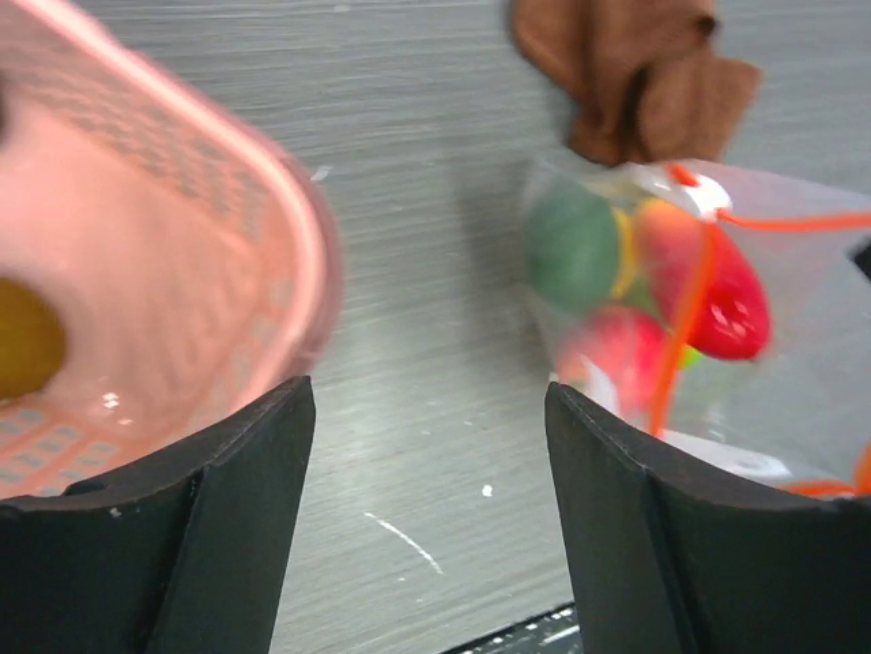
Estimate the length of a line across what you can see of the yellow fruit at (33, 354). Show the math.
Real size ~ 5.6 cm
Endpoints: (33, 292), (33, 391)
Size in the image = 391 - 292 = 99 px
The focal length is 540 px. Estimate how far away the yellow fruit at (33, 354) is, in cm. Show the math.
Depth = focal length * real size / size in the image = 540 * 5.6 / 99 = 30.5 cm
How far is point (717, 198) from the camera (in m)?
0.20
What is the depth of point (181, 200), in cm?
34.8
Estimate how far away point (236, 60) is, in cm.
36.1
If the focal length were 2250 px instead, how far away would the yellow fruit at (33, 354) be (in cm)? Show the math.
Depth = focal length * real size / size in the image = 2250 * 5.6 / 99 = 127.3 cm
